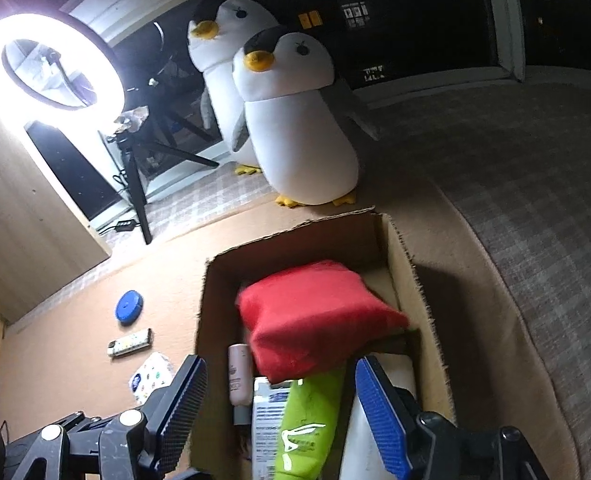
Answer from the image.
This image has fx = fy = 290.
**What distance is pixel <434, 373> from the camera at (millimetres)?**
Close to 154 millimetres.

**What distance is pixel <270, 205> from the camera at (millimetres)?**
Close to 396 millimetres.

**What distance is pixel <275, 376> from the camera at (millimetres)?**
Close to 168 millimetres.

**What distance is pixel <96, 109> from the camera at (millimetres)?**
Close to 310 millimetres.

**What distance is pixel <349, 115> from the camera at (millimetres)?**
Close to 277 millimetres.

